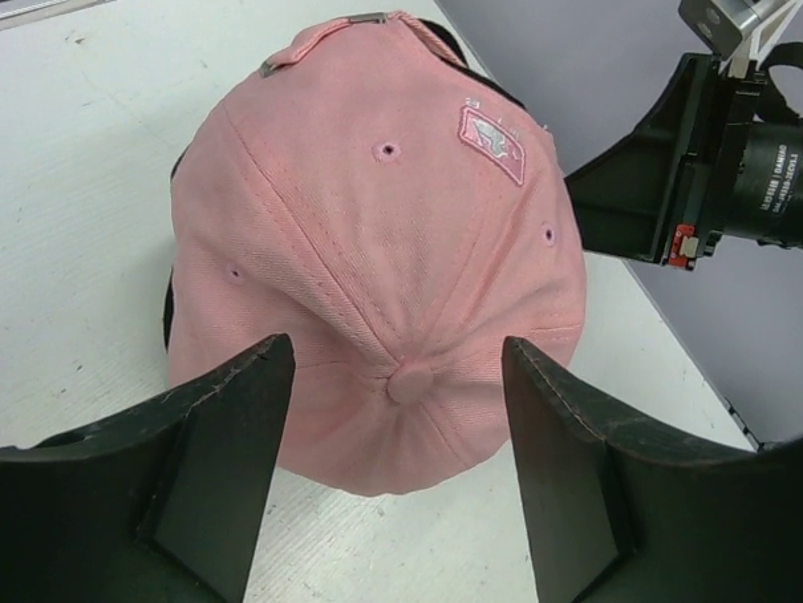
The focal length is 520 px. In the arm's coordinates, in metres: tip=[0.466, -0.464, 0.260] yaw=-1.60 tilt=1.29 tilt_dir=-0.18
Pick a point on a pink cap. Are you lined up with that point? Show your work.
Pink cap: at (373, 210)
Going straight down, the gripper lands at: (390, 350)
Gap right in the image ≈ -0.012 m
Gap up in the image ≈ 0.038 m
Image right, in the arm's axes = (cos(yaw), sin(yaw)) = (cos(-1.60), sin(-1.60)) = (-0.029, -1.000)
Image up, in the arm's axes = (-sin(yaw), cos(yaw)) = (1.000, -0.029)
Move = gap right * image right + gap up * image up = -0.012 * (-0.029, -1.000) + 0.038 * (1.000, -0.029) = (0.038, 0.011) m
Goal = tip + move = (0.466, -0.464) + (0.038, 0.011) = (0.504, -0.453) m
Distance to move = sqrt(0.038^2 + 0.011^2) = 0.040 m
Lined up (within 0.02 m)? 0.040 >= 0.02, so no
